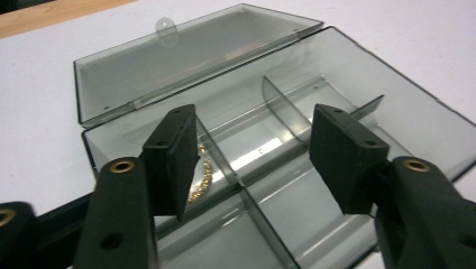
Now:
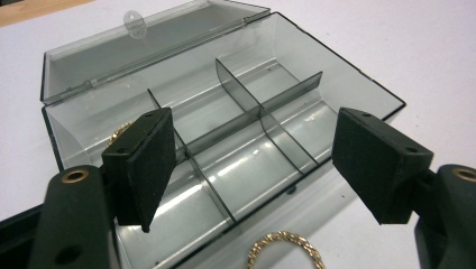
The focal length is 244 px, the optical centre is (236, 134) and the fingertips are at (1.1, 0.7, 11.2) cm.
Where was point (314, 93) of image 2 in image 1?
[369, 117]
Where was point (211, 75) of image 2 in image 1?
[255, 92]
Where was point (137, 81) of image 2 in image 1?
[181, 101]
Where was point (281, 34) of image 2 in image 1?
[334, 50]
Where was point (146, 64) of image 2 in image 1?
[192, 84]
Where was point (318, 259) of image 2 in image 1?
out of view
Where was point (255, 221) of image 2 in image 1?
out of view
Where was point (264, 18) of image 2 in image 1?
[318, 33]
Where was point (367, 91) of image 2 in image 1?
[441, 120]
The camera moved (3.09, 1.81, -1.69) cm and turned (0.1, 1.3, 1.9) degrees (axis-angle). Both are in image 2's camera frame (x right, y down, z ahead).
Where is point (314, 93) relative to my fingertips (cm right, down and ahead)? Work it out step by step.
Same point in image 1: (369, 117)
Lens distortion: small
With the camera's turn undone = (369, 117) rotated by (-0.1, -1.3, -1.9) degrees = (361, 113)
Disparity in x = 361 − 314 = 47 px
Pixels from centre = 361 − 236 = 125 px
Depth = (focal length × move right − pixels from centre × move ahead) / disparity = (244 × 3.09 − 125 × (-1.69)) / 47 = (753.96 − (-211.25)) / 47 = 965.21 / 47 = 20.5 cm
Right of the camera = (x − centre x) × depth / focal length = (314 − 236) × 20.5 / 244 = 6.6 cm
Down from the camera = (y − centre y) × depth / focal length = (93 − 134) × 20.5 / 244 = -3.4 cm
From the fingertips = (right, down, depth) − fingertips = (6.6, -3.4, 20.5) − (1.1, 0.7, 11.2) = (5.5, -4.1, 9.3) cm
Would the fingertips close on that exact spot? no
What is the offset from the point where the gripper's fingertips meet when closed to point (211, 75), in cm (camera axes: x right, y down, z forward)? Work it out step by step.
Same point in image 1: (255, 92)
Lens distortion: small
With the camera's turn undone = (255, 92) rotated by (-0.1, -1.3, -1.9) degrees = (248, 92)
Disparity in x = 248 − 211 = 37 px
Pixels from centre = 248 − 236 = 12 px
Depth = (focal length × move right − pixels from centre × move ahead) / disparity = (244 × 3.09 − 12 × (-1.69)) / 37 = (753.96 − (-20.28)) / 37 = 774.24 / 37 = 20.9 cm
Right of the camera = (x − centre x) × depth / focal length = (211 − 236) × 20.9 / 244 = -2.1 cm
Down from the camera = (y − centre y) × depth / focal length = (75 − 134) × 20.9 / 244 = -5.1 cm
From the fingertips = (right, down, depth) − fingertips = (-2.1, -5.1, 20.9) − (1.1, 0.7, 11.2) = (-3.2, -5.8, 9.7) cm
Would the fingertips close on that exact spot? no
